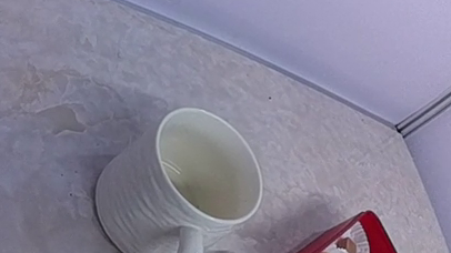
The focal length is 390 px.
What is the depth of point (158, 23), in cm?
47.4
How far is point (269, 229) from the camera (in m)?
0.390
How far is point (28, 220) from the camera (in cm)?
24.9
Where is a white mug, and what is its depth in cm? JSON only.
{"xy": [167, 225], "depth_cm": 24.1}
